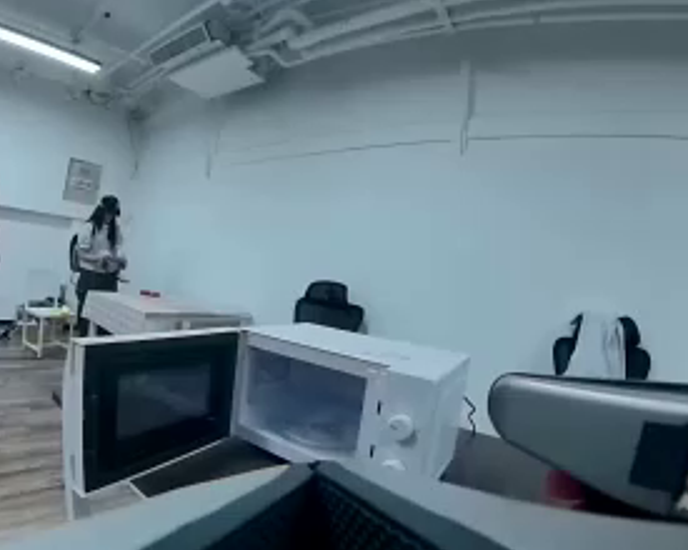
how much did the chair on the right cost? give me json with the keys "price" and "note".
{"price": null, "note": "can't tell what the chair cost from a photo"}
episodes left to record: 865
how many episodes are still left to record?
865 episodes
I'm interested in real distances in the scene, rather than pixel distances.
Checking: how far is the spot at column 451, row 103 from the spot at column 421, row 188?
Roughly 0.62 m.
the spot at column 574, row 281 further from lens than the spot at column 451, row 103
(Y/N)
N.
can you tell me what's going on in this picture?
an open, empty-looking microwave sits on a dark table in a pale-walled room, with office chairs behind it and a person standing off to the left.
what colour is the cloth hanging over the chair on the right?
white or light grey
